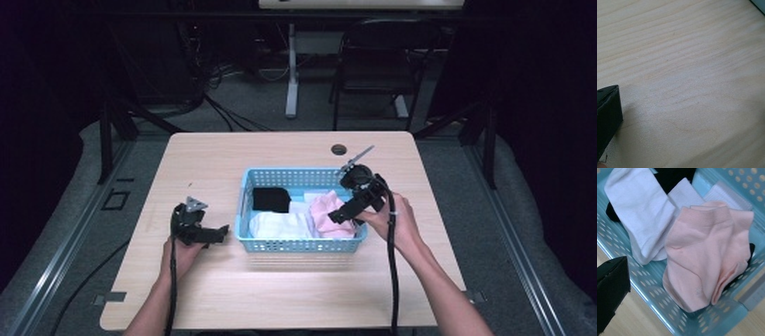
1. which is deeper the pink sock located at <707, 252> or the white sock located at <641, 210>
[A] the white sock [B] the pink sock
[A]
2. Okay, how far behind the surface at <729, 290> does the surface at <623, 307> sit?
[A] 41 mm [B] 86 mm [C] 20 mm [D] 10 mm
[A]
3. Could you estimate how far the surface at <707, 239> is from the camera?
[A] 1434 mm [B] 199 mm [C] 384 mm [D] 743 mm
[B]
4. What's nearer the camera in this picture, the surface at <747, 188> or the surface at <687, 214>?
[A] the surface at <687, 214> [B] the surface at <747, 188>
[A]
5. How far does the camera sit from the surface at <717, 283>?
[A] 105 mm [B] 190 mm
[B]
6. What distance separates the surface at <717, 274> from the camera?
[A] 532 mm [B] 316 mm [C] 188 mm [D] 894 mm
[C]
